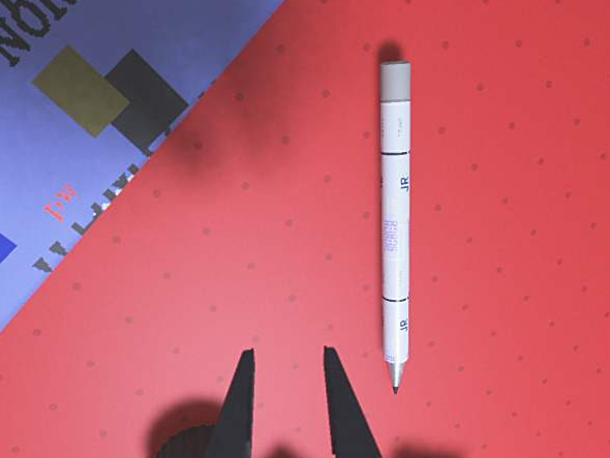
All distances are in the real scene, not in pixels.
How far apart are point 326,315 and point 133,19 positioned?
5.10 inches

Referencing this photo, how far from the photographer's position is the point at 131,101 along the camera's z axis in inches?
6.41

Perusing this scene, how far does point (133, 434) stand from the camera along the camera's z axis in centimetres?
19.5

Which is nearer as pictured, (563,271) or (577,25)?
(577,25)

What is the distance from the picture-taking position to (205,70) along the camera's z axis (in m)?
0.166

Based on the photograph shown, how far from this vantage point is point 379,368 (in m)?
0.216

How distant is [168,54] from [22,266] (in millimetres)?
88

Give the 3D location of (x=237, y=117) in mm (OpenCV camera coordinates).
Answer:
(-24, -39, 172)

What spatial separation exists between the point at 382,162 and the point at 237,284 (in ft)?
0.237

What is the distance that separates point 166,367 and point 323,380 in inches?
2.59

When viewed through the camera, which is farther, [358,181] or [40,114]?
[358,181]

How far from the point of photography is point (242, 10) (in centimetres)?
16.4

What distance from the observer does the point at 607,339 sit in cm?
24.6

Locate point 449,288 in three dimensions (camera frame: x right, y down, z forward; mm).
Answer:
(63, 26, 214)

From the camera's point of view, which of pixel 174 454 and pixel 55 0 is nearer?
pixel 55 0

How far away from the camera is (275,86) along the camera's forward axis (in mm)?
172

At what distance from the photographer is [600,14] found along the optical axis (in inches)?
7.74
